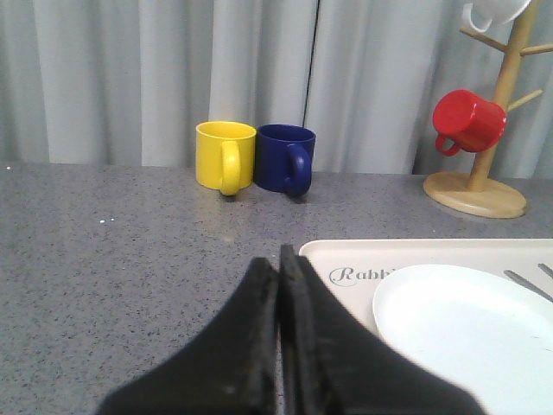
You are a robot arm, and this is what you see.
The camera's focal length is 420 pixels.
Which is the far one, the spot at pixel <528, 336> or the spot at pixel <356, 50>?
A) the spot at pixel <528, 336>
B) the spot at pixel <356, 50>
B
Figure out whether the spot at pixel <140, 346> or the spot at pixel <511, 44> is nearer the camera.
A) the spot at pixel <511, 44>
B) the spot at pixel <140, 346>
B
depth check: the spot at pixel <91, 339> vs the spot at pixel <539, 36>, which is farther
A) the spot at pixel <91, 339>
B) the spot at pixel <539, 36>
B
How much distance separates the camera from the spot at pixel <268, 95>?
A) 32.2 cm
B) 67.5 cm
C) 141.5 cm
B
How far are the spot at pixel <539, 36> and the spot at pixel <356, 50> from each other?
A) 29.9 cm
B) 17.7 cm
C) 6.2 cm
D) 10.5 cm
A
